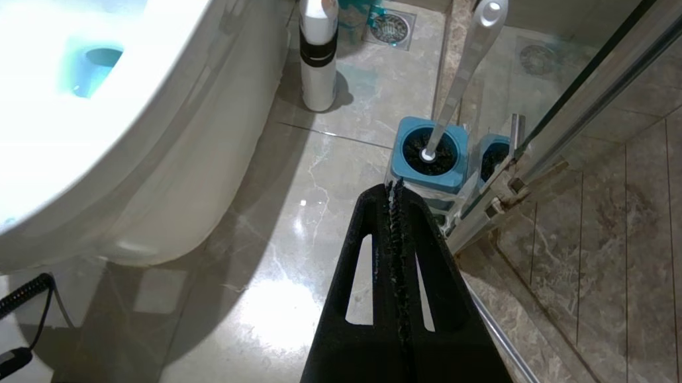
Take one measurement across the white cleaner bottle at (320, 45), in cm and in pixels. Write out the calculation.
Actual size ≈ 5.7 cm
Edges: (300, 45), (336, 46)
Size in the image = √((336 − 300)² + (46 − 45)²) = 36 px
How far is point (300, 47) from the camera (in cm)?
67.0
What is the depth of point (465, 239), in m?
0.565
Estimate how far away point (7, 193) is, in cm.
29.9
